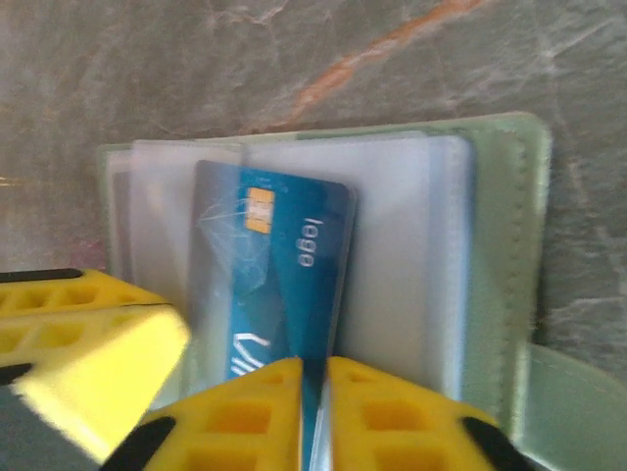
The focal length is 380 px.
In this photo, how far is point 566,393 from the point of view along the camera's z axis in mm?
70

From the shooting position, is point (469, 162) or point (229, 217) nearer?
point (469, 162)

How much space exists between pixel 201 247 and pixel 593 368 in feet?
0.325

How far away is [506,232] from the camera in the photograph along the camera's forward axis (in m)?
0.075

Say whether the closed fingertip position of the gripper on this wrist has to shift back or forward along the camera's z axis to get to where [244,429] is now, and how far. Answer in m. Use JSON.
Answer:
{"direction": "back", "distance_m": 0.022}

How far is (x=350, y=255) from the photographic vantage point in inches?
3.40

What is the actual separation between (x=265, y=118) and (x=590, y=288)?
0.090m

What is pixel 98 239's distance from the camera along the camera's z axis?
0.183 m

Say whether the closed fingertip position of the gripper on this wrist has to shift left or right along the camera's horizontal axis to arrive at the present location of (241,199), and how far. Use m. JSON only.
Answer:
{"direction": "left", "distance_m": 0.021}

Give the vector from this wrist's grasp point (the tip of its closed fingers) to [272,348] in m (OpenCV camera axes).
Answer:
(-0.012, -0.005, 0.006)

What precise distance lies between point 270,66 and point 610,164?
0.087 meters

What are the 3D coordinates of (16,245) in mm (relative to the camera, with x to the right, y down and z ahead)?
(-208, 9, 262)

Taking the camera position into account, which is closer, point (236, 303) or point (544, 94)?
point (544, 94)

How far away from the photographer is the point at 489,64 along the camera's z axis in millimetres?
75

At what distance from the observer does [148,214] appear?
0.135 m

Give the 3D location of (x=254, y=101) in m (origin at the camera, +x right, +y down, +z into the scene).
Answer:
(-0.019, -0.039, 0.116)

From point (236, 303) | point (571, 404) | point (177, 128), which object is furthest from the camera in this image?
point (177, 128)

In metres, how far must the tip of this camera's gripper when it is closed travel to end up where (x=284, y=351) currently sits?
0.011

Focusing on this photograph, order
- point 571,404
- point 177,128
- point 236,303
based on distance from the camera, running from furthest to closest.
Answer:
1. point 177,128
2. point 236,303
3. point 571,404

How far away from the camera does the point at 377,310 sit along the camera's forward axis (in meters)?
0.083

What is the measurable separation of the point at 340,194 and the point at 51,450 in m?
0.091

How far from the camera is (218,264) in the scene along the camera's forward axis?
0.111m

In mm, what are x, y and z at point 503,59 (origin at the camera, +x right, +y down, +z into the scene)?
(36, -34, 74)

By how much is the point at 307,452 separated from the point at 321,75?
3.77 inches

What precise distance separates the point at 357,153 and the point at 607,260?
51mm

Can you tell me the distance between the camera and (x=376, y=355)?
3.31 inches
